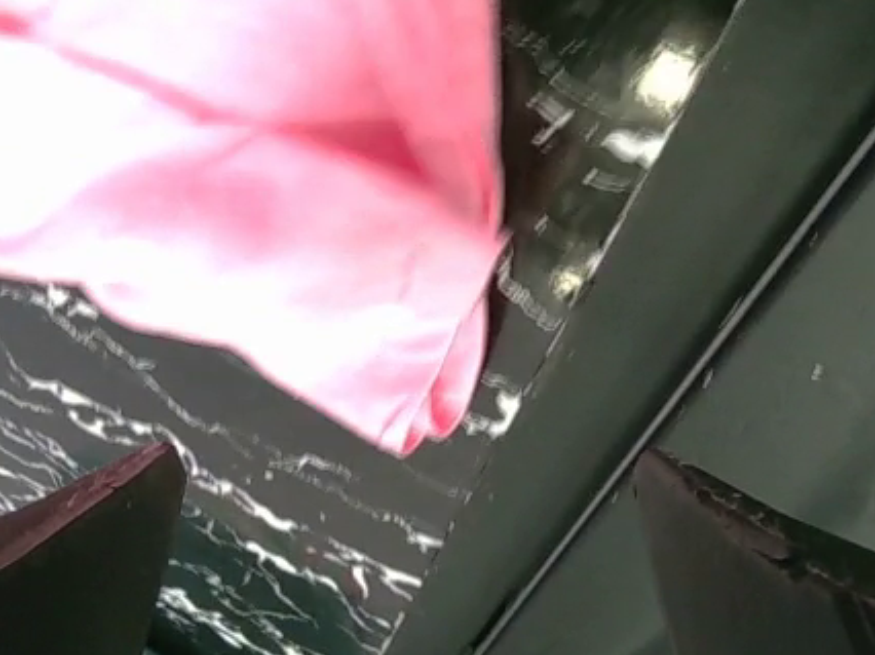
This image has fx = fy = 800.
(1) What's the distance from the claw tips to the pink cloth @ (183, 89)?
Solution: 15 centimeters
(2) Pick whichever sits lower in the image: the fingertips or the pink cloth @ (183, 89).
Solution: the fingertips
